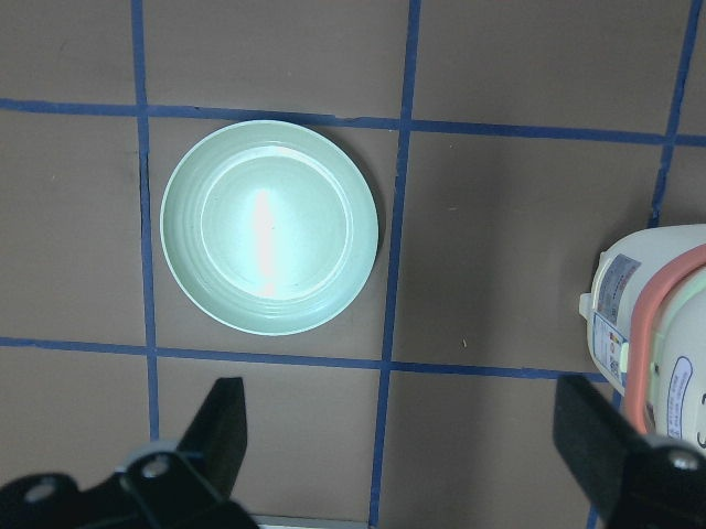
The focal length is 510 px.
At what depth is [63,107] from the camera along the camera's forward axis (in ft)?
1.562

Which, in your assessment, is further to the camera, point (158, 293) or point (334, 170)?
point (158, 293)

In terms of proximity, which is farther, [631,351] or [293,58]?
[293,58]

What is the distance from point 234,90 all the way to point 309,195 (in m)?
0.117

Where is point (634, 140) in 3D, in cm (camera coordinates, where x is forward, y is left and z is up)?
(47.0, -25.6, 11.4)

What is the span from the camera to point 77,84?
1.548 feet

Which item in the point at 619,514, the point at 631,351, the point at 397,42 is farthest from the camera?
the point at 397,42

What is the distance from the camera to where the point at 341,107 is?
18.52 inches

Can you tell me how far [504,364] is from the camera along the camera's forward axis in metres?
0.512

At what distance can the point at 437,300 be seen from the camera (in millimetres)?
501

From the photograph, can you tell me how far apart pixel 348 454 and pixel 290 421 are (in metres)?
0.070

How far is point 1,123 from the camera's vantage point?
18.90 inches

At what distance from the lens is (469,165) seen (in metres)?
0.478

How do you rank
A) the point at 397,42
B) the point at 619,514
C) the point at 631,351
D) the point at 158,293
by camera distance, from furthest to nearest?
the point at 158,293, the point at 397,42, the point at 631,351, the point at 619,514

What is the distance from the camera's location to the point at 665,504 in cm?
10.0

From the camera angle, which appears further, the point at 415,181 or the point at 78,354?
the point at 78,354

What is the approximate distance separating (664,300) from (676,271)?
0.066 ft

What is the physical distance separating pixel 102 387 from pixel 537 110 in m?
0.510

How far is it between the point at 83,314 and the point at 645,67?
0.585 metres

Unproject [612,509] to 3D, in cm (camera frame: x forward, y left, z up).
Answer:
(11.0, -5.5, -5.3)

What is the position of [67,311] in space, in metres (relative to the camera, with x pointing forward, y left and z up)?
(0.513, 0.292, -0.048)

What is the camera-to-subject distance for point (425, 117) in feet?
1.543

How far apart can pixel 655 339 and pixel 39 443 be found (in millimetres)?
590
